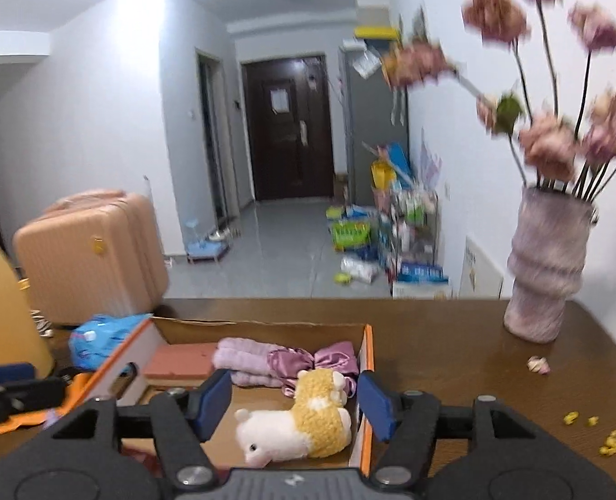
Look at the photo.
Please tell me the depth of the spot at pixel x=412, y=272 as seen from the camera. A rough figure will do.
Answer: Close to 182 centimeters.
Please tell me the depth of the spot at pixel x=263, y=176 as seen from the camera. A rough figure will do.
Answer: Close to 470 centimeters.
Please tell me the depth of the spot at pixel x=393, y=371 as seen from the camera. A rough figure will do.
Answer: Close to 43 centimeters.
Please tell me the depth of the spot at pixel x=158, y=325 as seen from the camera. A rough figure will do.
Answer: Close to 47 centimeters.
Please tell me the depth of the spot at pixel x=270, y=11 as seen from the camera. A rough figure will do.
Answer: Close to 348 centimeters.
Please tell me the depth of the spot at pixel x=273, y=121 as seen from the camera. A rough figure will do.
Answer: Close to 443 centimeters.
